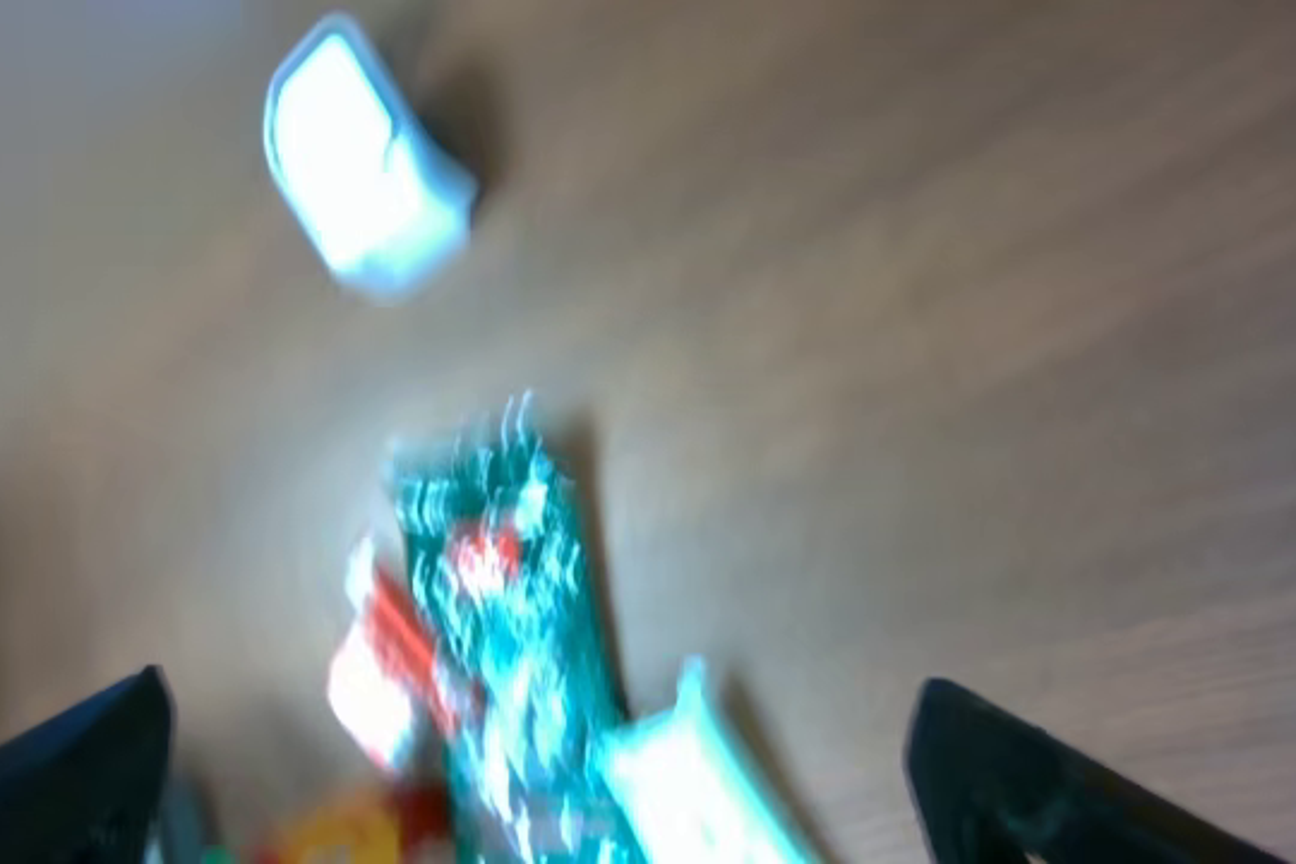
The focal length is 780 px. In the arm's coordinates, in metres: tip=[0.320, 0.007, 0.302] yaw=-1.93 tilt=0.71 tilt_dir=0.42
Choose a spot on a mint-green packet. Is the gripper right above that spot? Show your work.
Mint-green packet: pixel (481, 488)
Going straight down, the gripper lands at: (892, 538)
Gap right in the picture ≈ -0.233 m
Gap up in the picture ≈ 0.021 m
Picture right, in the arm's axes = (cos(yaw), sin(yaw)) = (cos(-1.93), sin(-1.93)) = (-0.352, -0.936)
Picture up, in the arm's axes = (-sin(yaw), cos(yaw)) = (0.936, -0.352)
Move = gap right × picture right + gap up × picture up = -0.233 × (-0.352, -0.936) + 0.021 × (0.936, -0.352) = (0.102, 0.211) m
Target = tip + move = (0.320, 0.007) + (0.102, 0.211) = (0.422, 0.218) m
Length of the move = √(0.102² + 0.211²) = 0.234 m
Lined up (within 0.02 m)? 0.234 ≥ 0.02, so no
